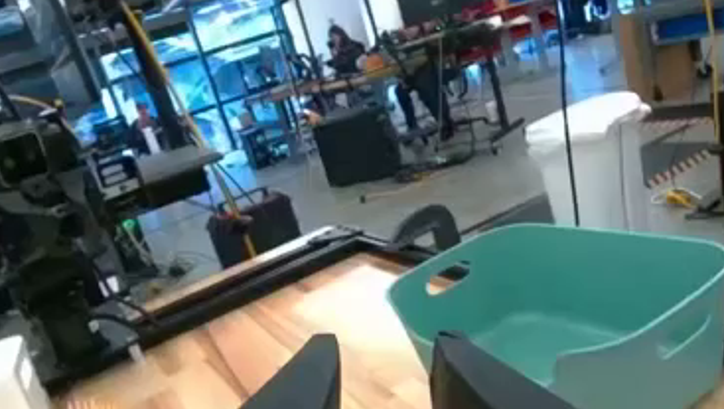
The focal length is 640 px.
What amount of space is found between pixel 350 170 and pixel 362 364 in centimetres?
426.6

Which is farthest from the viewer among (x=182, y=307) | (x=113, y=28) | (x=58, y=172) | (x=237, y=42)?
(x=237, y=42)

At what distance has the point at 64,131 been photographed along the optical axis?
58.2 cm

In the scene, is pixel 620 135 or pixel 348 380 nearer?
pixel 348 380

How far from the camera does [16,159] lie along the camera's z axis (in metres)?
0.56

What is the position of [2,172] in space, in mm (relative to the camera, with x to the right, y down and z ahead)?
(-316, -28, 550)

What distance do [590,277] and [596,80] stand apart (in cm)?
476.1

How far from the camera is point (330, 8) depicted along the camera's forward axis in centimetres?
529.2

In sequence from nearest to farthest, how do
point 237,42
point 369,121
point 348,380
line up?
point 348,380, point 369,121, point 237,42

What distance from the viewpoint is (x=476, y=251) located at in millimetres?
525

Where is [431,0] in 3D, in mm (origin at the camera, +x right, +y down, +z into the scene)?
(437, -1293, 4215)

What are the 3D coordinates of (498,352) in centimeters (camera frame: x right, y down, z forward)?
(10.5, 11.5, 49.4)

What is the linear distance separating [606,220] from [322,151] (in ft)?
8.98

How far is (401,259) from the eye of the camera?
0.75 meters

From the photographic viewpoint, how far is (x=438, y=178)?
14.296 feet

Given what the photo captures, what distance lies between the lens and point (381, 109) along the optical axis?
15.099 feet

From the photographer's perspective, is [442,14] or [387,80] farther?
[387,80]

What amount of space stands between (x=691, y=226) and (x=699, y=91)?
6.888 ft

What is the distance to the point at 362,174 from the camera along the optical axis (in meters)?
4.77

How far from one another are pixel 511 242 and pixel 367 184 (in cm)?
410.7

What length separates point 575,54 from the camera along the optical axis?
5.55 meters

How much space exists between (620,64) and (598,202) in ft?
9.57
